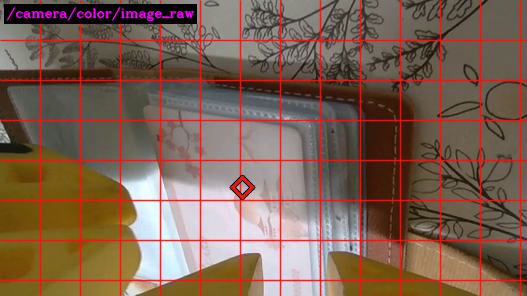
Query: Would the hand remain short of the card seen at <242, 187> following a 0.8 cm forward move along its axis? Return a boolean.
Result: true
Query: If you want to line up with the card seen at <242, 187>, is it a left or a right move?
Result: left
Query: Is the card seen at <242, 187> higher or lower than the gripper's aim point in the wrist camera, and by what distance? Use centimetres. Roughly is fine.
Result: up by 1 cm
